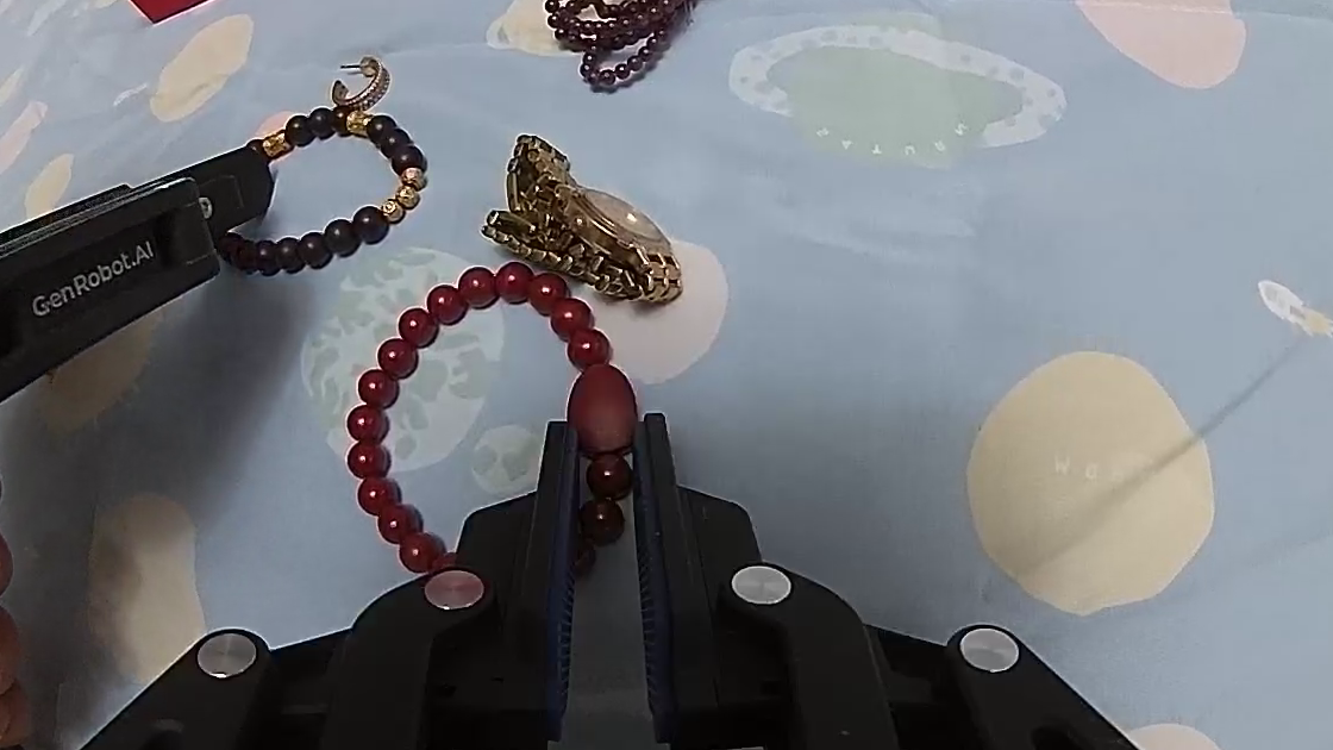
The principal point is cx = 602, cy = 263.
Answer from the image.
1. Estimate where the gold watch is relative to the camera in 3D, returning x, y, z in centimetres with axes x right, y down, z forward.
-0.4, -0.6, 13.7
